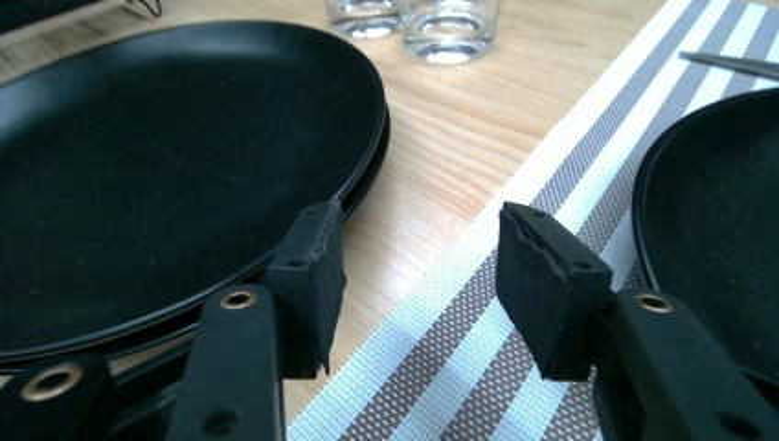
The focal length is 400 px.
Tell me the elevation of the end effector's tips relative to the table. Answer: I'd estimate 4.1 cm.
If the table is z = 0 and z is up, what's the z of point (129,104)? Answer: It's 2.0 cm up.
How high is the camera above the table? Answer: The camera is at 13.0 cm.
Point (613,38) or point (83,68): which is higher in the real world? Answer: Point (83,68) is higher.
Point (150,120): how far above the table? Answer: It's 1.9 cm up.
